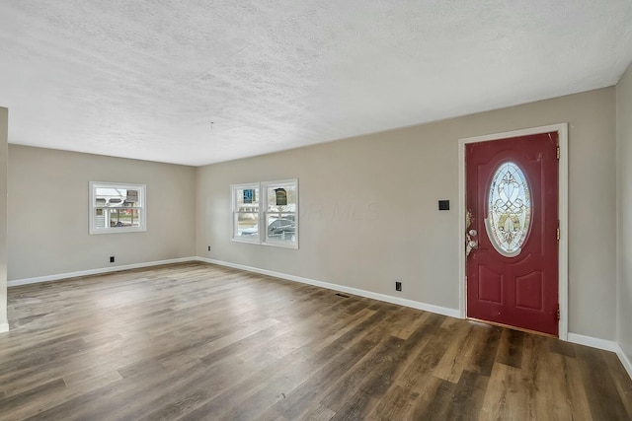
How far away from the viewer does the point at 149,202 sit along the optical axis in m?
6.46

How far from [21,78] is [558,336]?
18.3 ft

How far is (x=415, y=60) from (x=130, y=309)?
438cm

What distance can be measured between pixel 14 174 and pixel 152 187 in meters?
2.21

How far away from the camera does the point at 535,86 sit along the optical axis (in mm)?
2564

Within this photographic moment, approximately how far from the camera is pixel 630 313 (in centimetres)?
223

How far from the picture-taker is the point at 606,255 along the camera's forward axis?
8.61ft

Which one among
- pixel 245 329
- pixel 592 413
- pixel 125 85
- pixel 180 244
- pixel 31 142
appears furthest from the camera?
pixel 180 244

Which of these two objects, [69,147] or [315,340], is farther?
[69,147]

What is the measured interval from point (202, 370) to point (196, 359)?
0.21 m

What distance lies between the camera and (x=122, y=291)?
4.50 meters

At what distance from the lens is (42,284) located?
191 inches

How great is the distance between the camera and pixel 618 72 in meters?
2.31

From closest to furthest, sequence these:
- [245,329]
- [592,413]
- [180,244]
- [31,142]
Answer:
[592,413] < [245,329] < [31,142] < [180,244]

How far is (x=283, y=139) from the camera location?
14.6 feet

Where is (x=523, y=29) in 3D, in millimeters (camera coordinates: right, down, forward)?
(1299, -1136, 1726)

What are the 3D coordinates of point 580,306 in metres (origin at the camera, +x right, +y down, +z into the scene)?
(2.62, 0.95, 2.74)

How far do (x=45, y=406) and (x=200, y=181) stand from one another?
584 centimetres

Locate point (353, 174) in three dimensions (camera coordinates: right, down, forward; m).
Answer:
(0.59, -0.58, 4.41)

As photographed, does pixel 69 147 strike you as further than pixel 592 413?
Yes

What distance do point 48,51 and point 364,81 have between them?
238 cm

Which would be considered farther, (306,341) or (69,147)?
(69,147)

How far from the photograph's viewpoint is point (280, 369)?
7.66 feet
